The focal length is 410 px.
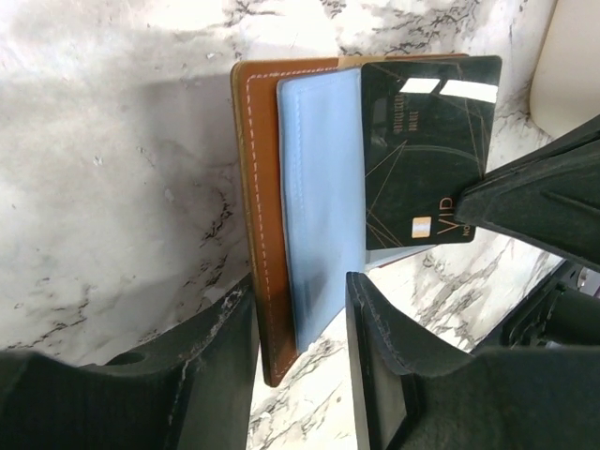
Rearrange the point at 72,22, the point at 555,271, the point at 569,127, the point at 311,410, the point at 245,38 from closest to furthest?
the point at 72,22 < the point at 245,38 < the point at 311,410 < the point at 569,127 < the point at 555,271

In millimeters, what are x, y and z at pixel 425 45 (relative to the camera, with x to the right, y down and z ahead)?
(62, -88, 196)

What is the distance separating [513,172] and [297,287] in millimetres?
106

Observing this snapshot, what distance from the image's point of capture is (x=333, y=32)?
0.16 metres

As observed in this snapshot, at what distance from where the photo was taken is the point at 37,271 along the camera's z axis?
0.12m

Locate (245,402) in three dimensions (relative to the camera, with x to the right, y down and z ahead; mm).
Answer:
(-14, 46, 106)

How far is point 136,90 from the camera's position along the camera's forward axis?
0.12 metres

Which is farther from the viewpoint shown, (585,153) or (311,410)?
(311,410)

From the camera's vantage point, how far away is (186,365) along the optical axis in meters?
0.07

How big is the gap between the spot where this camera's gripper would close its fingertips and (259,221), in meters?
0.04

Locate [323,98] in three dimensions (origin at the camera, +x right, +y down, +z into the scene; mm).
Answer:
(8, -39, 127)

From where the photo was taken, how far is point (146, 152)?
12.8cm

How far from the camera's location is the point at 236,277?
16.3 centimetres

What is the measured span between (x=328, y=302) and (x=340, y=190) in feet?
0.14

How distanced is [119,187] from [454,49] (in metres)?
0.18

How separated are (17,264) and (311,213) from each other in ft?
0.28

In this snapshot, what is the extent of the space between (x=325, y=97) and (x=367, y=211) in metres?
0.06

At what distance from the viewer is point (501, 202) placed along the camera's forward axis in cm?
16.9

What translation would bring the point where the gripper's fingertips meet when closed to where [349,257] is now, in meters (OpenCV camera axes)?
(0.018, -0.007, 0.018)

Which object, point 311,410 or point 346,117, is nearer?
point 346,117

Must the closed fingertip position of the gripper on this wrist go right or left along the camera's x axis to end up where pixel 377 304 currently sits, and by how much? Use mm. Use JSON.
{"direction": "right", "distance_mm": 18}

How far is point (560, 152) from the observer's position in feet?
0.53

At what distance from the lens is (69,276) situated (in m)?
0.12

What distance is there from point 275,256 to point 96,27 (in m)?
0.08

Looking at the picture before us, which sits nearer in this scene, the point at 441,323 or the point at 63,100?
the point at 63,100

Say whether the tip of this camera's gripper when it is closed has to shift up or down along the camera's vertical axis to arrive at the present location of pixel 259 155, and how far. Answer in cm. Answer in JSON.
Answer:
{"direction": "up", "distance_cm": 4.0}

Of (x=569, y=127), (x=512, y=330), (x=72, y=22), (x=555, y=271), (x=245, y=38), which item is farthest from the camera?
(x=555, y=271)
